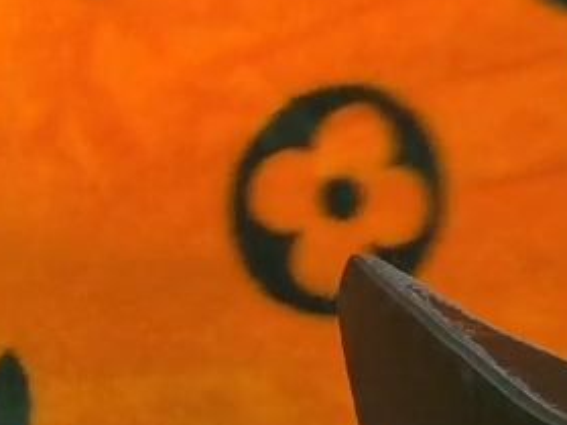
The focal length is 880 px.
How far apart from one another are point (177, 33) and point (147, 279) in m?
0.059

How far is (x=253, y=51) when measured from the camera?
215 millimetres

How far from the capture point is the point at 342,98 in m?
0.224

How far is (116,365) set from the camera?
0.202 metres

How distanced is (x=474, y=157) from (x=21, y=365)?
0.125m

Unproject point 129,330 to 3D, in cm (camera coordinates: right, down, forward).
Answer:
(-3.6, 2.7, 20.2)

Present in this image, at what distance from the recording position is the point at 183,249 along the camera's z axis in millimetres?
206

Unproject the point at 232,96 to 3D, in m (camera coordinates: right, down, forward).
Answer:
(-0.013, -0.028, 0.212)

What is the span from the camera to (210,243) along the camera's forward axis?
0.208 metres

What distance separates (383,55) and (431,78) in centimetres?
1.5

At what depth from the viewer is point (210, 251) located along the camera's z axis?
208 millimetres

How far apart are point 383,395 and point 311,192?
0.311 feet

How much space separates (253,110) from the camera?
21.4cm

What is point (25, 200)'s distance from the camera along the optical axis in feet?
0.633

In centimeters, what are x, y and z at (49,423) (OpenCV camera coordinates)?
(-5.4, 4.8, 19.8)

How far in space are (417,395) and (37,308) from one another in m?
0.108

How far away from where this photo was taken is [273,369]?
0.710ft

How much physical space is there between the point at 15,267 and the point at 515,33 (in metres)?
0.147
